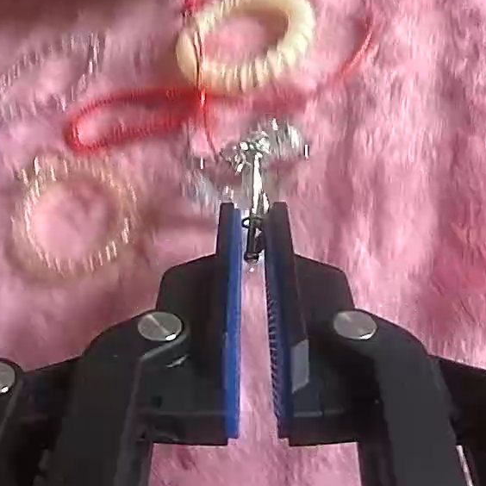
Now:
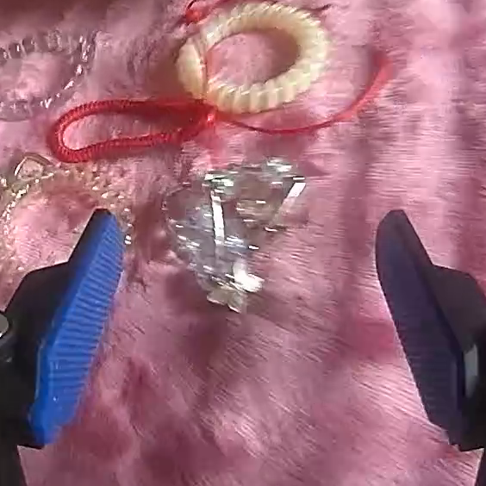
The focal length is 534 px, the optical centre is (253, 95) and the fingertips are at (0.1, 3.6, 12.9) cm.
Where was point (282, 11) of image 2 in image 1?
out of view
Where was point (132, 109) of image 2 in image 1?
[137, 100]
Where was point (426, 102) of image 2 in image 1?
[409, 64]
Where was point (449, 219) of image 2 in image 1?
[430, 179]
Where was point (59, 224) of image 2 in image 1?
[76, 212]
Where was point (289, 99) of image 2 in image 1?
[277, 75]
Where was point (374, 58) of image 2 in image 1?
[360, 27]
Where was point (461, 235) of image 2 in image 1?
[443, 195]
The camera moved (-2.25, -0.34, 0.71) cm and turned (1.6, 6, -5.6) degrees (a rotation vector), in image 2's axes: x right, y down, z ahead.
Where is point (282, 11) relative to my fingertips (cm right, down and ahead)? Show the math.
Match in image 1: out of view, so can't triangulate
Estimated depth ≈ 20.6 cm
Right of the camera = (x - centre x) * depth / focal length = (282 - 253) * 20.6 / 534 = 1.1 cm
Down from the camera = (y - centre y) * depth / focal length = (11 - 95) * 20.6 / 534 = -3.2 cm
Offset = (right, down, depth) - fingertips = (1.1, -3.2, 20.6) - (0.1, 3.6, 12.9) = (1.0, -6.8, 7.7) cm
Would the fingertips close on that exact spot? no
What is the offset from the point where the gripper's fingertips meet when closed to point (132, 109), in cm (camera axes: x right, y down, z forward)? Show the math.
Match in image 1: (137, 100)
Lens distortion: small
Corrected for the turn = (137, 100) rotated by (-1.6, -6, 5.6) degrees = (76, 101)
Disparity in x = 76 - 132 = -56 px
Pixels from centre = 76 - 253 = -177 px
Depth = (focal length * move right - pixels from centre * move ahead) / disparity = (534 * (-2.25) - (-177) * 0.71) / (-56) = (-1201.5 - (-125.67)) / (-56) = -1075.83 / (-56) = 19.2 cm
Right of the camera = (x - centre x) * depth / focal length = (132 - 253) * 19.2 / 534 = -4.4 cm
Down from the camera = (y - centre y) * depth / focal length = (109 - 95) * 19.2 / 534 = 0.5 cm
Offset = (right, down, depth) - fingertips = (-4.4, 0.5, 19.2) - (0.1, 3.6, 12.9) = (-4.5, -3.1, 6.3) cm
Would the fingertips close on that exact spot? no
